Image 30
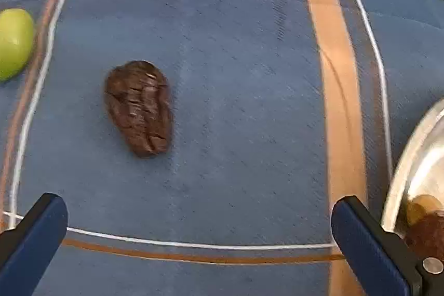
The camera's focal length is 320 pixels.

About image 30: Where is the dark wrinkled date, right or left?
left

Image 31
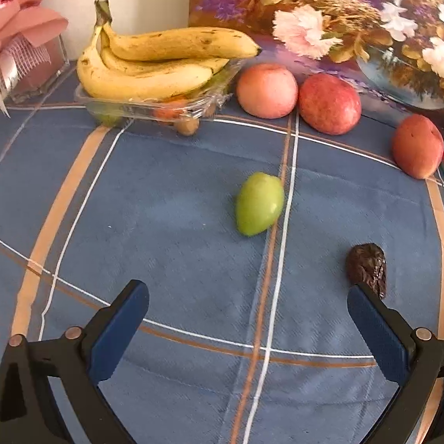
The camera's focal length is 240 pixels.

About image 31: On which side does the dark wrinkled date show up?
right

